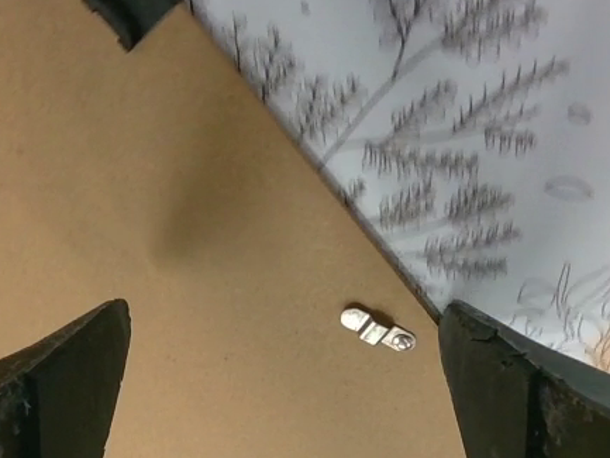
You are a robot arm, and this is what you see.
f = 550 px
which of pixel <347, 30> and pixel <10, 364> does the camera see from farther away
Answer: pixel <347, 30>
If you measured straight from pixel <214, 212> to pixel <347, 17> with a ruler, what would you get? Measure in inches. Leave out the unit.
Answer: 2.4
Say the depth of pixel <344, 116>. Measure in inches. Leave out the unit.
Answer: 5.0
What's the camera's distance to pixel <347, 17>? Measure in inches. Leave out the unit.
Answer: 4.6
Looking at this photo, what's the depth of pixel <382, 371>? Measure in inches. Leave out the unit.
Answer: 6.7
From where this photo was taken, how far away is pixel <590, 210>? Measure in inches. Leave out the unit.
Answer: 5.0
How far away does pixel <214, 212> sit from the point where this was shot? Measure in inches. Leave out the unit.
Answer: 5.8
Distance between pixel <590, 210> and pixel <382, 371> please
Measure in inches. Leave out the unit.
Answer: 3.0
